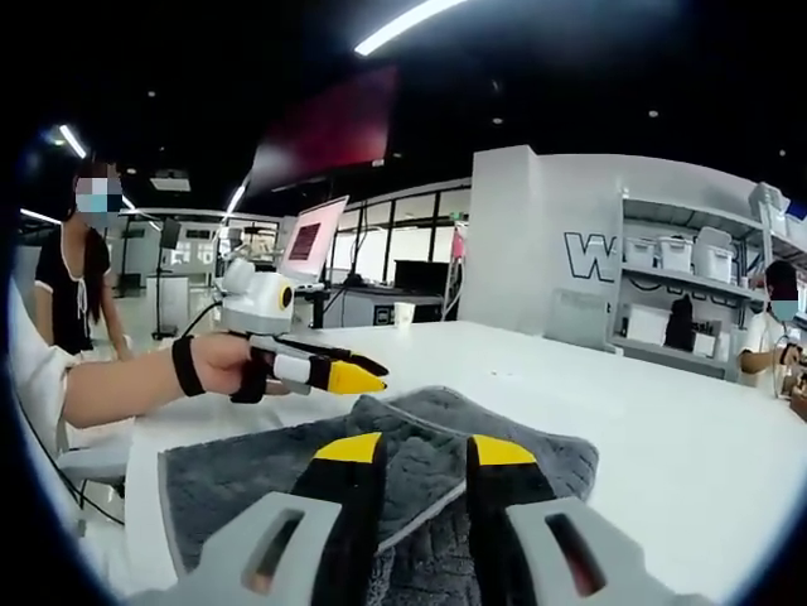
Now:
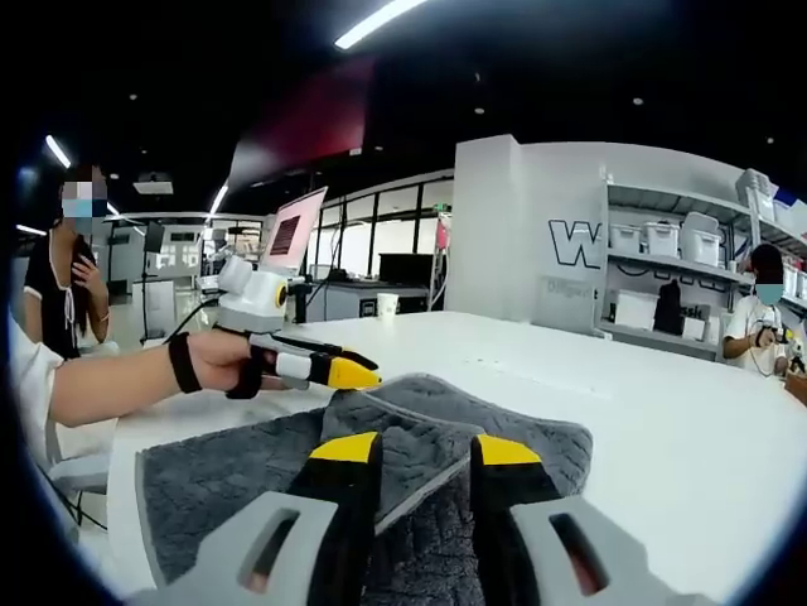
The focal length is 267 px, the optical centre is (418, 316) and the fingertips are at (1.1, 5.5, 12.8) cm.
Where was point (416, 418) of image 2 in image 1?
[434, 429]
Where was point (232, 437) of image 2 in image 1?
[256, 440]
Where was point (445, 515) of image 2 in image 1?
[461, 520]
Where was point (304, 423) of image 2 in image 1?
[326, 429]
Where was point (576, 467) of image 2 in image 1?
[581, 480]
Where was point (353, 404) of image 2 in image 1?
[374, 413]
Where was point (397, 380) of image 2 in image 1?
[416, 392]
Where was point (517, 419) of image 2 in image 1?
[528, 433]
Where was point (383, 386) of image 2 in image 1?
[402, 397]
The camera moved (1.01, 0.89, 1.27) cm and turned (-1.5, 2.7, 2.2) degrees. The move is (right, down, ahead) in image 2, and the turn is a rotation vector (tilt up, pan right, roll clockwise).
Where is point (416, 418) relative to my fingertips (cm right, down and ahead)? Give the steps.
Same point in image 1: (434, 429)
Lens distortion: too large to triangulate
Depth by eye ≈ 20.0 cm
Right of the camera ≈ -0.2 cm
Down from the camera ≈ 8.1 cm
Offset = (right, down, depth) − fingertips = (-0.2, 8.1, 20.0) − (1.1, 5.5, 12.8) = (-1.3, 2.6, 7.2) cm
Between the fingers? no
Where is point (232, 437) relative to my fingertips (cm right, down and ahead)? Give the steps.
Same point in image 1: (256, 440)
Lens distortion: too large to triangulate
Depth by eye ≈ 17.2 cm
Right of the camera ≈ -16.2 cm
Down from the camera ≈ 10.6 cm
Offset = (right, down, depth) − fingertips = (-16.2, 10.6, 17.2) − (1.1, 5.5, 12.8) = (-17.3, 5.1, 4.4) cm
Between the fingers? no
